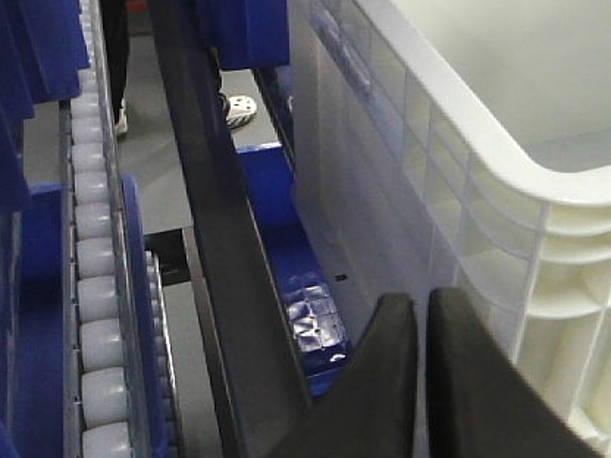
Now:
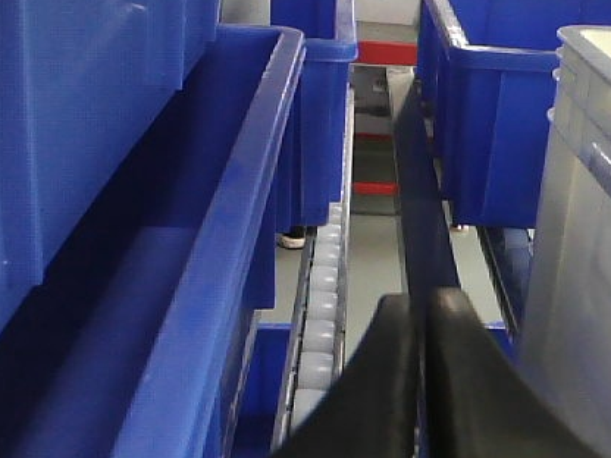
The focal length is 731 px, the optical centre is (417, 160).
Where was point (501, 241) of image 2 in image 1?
[274, 80]
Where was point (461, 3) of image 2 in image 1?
out of view
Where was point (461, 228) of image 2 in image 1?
[232, 71]
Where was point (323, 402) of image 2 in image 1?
on the gripper
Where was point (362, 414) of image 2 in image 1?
on the gripper
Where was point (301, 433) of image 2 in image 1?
on the gripper
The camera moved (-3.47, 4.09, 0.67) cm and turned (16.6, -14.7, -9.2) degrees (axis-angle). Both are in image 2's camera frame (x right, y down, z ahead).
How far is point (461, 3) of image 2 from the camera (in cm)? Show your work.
In image 1: out of view, so can't triangulate
Depth by eye ≈ 93.7 cm
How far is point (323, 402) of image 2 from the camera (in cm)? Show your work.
In image 1: it moves with the camera, so can't triangulate
Depth by eye ≈ 8.6 cm
